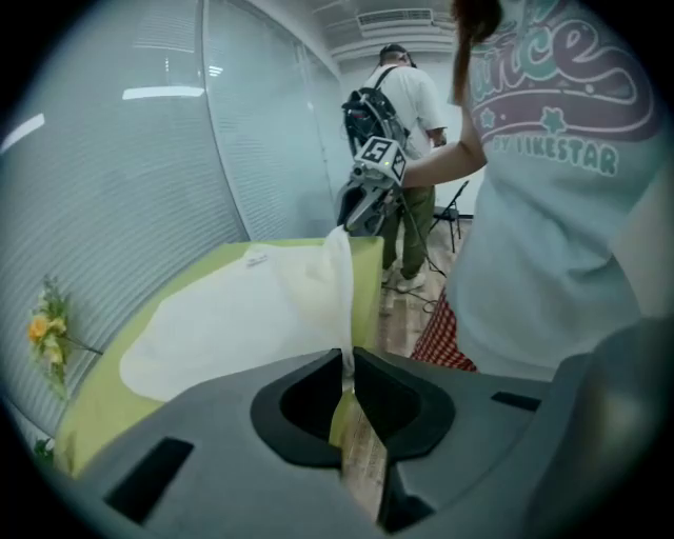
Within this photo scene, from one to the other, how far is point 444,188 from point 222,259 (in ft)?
8.629

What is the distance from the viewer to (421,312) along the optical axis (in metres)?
1.042

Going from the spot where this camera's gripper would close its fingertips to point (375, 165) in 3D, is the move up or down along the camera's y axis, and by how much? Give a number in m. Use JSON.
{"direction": "up", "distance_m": 0.243}

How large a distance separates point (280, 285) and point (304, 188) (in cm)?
104.2

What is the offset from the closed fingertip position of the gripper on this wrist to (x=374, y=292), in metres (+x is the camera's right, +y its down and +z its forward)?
(0.037, -0.021, 0.105)

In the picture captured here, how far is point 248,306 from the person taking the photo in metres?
0.195

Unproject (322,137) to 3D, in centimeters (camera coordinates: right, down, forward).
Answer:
(-17.2, -122.2, 122.0)

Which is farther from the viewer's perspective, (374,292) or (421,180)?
(421,180)

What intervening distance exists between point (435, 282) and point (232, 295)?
1412 millimetres

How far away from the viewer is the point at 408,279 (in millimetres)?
1271

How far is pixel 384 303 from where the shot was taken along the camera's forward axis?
116.2cm

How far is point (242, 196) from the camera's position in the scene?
23.59 inches

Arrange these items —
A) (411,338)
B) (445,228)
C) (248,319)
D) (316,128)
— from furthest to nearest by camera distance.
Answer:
1. (445,228)
2. (316,128)
3. (411,338)
4. (248,319)

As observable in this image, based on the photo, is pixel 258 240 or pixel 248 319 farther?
pixel 258 240

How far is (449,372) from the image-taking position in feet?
0.205

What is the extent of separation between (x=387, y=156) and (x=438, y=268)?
1392 millimetres

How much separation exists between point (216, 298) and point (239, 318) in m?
0.083

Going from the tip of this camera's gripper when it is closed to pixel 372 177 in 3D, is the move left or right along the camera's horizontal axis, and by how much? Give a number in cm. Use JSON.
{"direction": "right", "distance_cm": 5.1}

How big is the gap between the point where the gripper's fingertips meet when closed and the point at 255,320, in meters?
0.130

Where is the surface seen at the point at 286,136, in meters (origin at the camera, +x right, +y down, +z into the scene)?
(-0.345, -0.842, 0.804)

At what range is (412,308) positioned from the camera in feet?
3.541

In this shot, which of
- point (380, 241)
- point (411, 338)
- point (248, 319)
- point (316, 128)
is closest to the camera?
point (248, 319)

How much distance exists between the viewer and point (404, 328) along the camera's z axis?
963 millimetres

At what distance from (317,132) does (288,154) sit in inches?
22.76

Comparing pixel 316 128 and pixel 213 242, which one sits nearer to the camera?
pixel 213 242

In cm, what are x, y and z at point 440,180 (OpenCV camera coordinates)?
(24.8, -22.2, 33.0)

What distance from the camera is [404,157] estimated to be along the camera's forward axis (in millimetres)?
265
